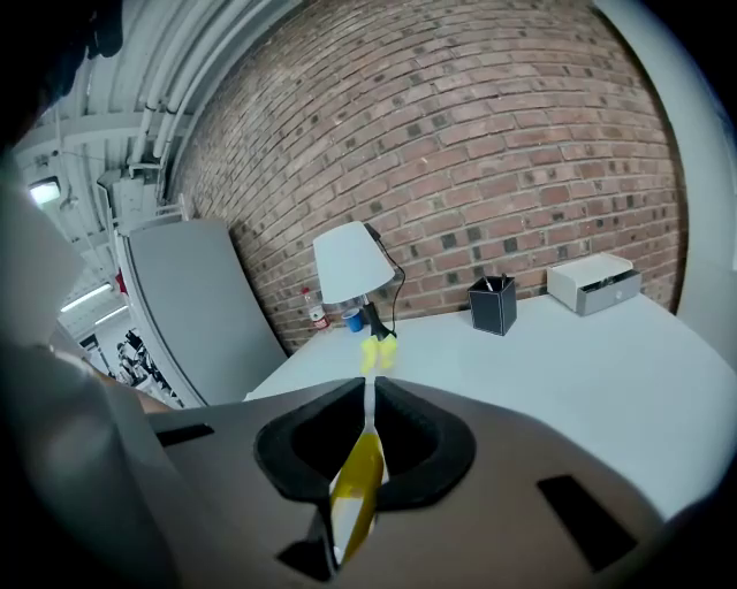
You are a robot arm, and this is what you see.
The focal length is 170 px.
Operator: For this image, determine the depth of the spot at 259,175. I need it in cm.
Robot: 62.9 centimeters
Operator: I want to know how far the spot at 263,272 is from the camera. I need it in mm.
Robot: 838 millimeters
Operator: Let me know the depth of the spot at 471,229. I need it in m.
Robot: 0.453 meters
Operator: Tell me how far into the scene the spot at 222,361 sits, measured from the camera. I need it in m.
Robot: 0.610 meters
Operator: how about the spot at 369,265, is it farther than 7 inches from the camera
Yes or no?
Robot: yes
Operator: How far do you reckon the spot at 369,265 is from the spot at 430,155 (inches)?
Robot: 14.7 inches
